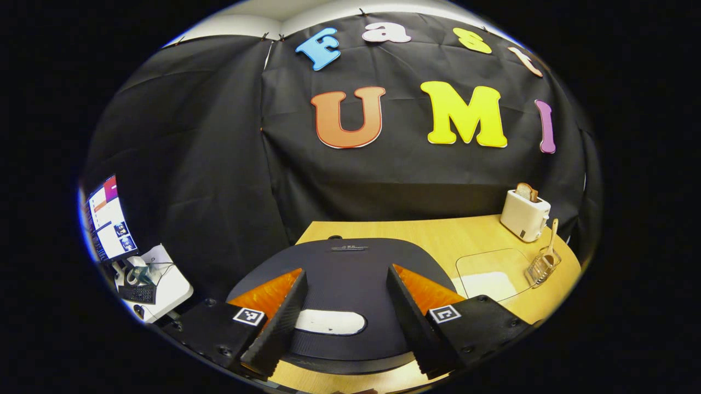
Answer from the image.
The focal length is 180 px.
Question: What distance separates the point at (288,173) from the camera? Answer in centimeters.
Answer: 75.3

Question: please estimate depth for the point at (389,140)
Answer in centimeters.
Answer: 59.8

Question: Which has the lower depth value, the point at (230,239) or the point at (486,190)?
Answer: point at (486,190)

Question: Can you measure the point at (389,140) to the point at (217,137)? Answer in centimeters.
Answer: 72.0

